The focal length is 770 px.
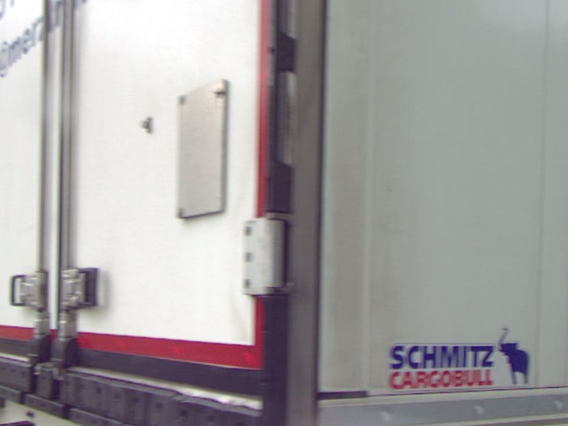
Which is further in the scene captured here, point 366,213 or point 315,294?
point 366,213

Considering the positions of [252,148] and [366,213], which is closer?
[252,148]

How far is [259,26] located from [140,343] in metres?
0.65

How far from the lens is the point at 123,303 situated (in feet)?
4.09

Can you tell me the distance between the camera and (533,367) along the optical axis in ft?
6.85

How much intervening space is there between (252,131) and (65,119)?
356mm

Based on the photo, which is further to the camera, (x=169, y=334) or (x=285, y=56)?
(x=285, y=56)

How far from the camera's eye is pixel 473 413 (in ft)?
6.05

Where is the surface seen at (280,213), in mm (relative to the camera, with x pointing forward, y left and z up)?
(1529, 10, -2)

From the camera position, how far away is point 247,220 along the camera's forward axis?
1.54 m

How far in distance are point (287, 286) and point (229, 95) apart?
1.28 feet

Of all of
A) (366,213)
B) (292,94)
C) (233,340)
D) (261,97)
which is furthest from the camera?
(366,213)

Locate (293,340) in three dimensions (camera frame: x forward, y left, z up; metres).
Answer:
(1.56, -0.02, -0.25)

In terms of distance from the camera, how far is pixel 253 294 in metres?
1.55

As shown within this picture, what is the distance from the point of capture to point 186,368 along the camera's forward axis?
130 centimetres

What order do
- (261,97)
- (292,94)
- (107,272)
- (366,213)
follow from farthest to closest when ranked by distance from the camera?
(366,213) → (292,94) → (261,97) → (107,272)

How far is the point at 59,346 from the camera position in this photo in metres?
1.21

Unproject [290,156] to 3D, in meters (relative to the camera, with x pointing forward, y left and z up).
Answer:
(1.57, -0.01, 0.10)

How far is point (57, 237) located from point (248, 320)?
0.38 meters

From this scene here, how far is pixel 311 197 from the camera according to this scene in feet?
5.26

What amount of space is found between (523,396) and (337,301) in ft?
2.14

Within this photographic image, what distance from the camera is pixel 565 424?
2.07 metres

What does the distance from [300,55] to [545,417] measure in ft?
3.58
